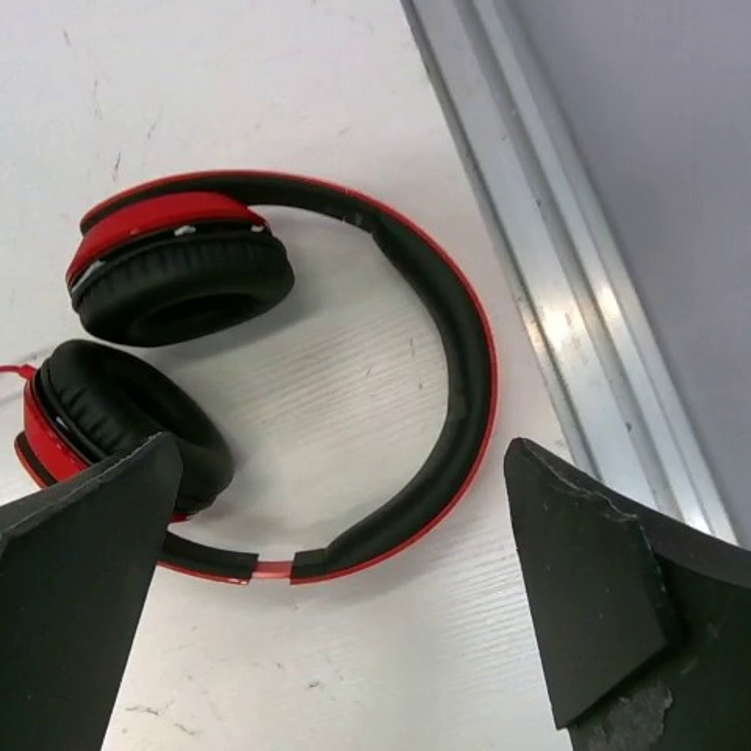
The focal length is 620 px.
Operator: Cropping away the half of the image without the headphones, which half would be kept, right or left?
Robot: left
Operator: Suppose another picture is butted against this photo's left edge. Is the headphones nearer that shared border than the opposite edge?
Robot: yes
Operator: Treating the picture as a map oriented with south at the top, which is further south: the ear cup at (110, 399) or the headphones?
Robot: the headphones
